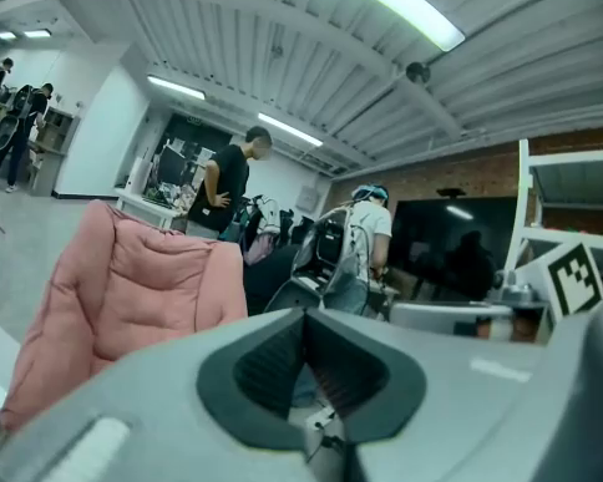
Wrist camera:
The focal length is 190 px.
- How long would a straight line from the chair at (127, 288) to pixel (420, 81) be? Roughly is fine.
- About 2.16 m
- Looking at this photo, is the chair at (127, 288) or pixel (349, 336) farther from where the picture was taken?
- The chair at (127, 288)
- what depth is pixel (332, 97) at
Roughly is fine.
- About 2.18 m
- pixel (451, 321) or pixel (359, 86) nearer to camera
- Pixel (451, 321)
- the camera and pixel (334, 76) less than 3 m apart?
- Yes
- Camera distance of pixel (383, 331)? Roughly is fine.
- About 0.08 m
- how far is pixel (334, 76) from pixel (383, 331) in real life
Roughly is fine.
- About 2.65 m
